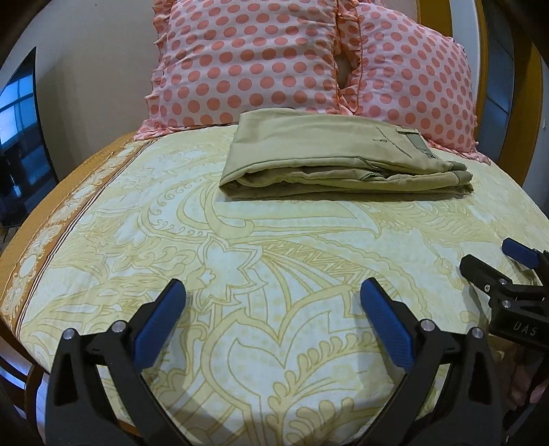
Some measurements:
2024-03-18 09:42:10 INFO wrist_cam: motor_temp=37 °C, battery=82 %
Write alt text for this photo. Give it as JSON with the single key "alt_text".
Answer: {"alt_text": "Folded khaki cloth on a patterned bed in front of dotted pink pillows, with black gripper fingers in the foreground"}
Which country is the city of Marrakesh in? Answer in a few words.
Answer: Morocco, in North Africa
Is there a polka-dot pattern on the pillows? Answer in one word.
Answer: Yes
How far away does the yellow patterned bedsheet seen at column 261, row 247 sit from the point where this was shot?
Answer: 13.6 cm or so.
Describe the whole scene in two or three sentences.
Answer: A bed is covered with a pale yellow sheet that has a swirling pattern, and a folded khaki garment or cloth lies on it. Pink pillows with darker dots rest at the far end. Black gripper fingers with rounded tips reach in from the bottom and right edges of the photo.
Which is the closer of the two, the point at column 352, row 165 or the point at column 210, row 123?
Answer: Looks like the point at column 352, row 165.
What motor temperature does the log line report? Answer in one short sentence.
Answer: The motor temperature is 37 °C.
